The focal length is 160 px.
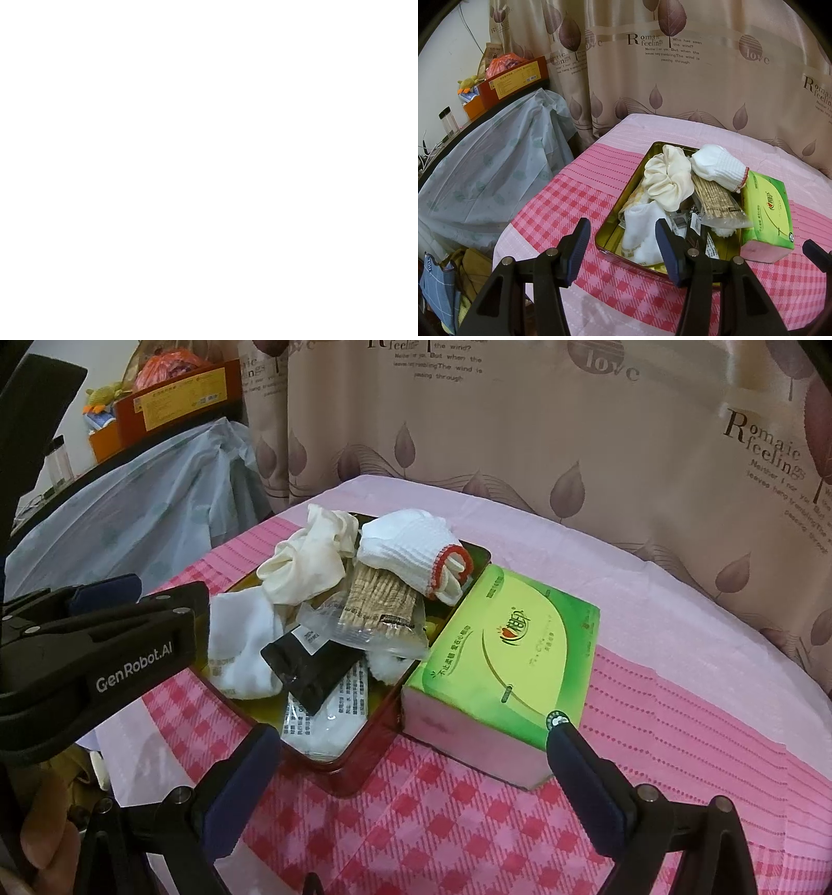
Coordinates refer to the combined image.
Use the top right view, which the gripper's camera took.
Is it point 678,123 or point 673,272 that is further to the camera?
point 678,123

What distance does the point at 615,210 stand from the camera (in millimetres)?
212

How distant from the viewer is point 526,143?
603mm

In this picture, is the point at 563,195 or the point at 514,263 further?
the point at 563,195

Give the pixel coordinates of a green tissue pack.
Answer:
[767, 214]

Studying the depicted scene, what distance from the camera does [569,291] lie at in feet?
0.546

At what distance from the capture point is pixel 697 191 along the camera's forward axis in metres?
0.193

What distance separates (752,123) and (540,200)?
606mm

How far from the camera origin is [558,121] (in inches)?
28.46

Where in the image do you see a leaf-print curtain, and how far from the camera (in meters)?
[676, 77], 0.376 meters

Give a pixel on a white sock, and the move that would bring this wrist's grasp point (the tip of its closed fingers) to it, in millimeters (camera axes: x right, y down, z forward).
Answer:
(640,232), offset (21, 29, 45)

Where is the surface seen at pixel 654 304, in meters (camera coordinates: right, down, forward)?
(0.040, 0.156, 0.146)

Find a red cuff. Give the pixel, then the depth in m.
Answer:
(744,179), 0.164 m

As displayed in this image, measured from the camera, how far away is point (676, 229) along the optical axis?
7.50 inches

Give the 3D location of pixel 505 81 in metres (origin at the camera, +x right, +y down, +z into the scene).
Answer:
(-0.492, -0.403, 0.435)

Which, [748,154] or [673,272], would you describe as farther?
[748,154]

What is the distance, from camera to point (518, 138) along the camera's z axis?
565 mm

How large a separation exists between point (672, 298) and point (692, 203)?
0.417ft

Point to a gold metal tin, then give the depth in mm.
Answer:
(609, 232), 217 mm

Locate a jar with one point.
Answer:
(447,123)

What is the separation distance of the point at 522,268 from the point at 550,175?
27.11 inches

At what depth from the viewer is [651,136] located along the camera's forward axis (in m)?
0.416

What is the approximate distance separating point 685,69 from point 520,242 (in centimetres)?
56.3
